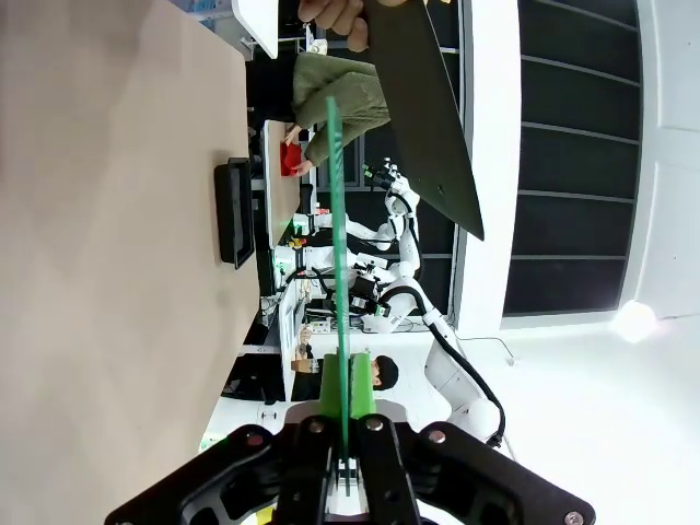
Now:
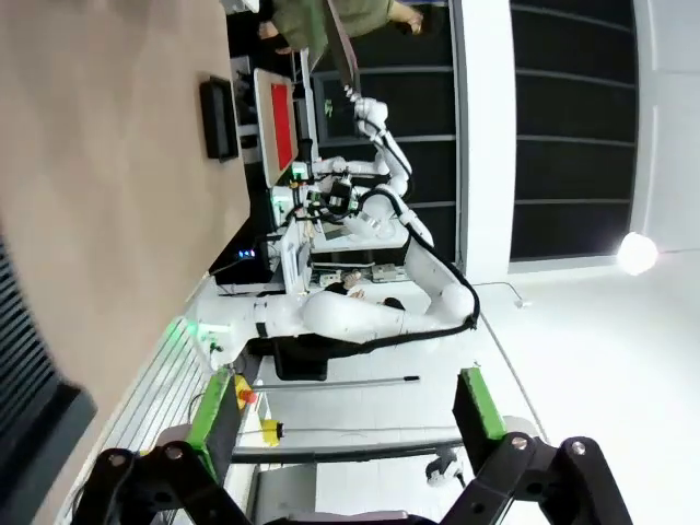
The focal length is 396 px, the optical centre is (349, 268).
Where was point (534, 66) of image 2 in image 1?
[539, 120]
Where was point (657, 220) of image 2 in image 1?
[653, 280]
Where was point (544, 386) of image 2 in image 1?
[534, 448]
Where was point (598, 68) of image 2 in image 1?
[603, 123]
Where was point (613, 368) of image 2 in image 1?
[604, 429]
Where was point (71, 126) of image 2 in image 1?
[39, 301]
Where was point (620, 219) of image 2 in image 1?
[615, 276]
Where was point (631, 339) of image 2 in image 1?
[623, 399]
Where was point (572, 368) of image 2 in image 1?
[563, 429]
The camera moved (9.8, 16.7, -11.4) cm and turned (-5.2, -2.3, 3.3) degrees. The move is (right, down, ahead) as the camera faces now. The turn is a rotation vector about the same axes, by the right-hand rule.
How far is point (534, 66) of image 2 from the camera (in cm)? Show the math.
In image 1: (539, 120)
Lens distortion: too large to triangulate
Depth ≈ 412.4 cm
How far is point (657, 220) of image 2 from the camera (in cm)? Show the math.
In image 1: (653, 280)
Lens distortion: too large to triangulate
Depth ≈ 440.6 cm
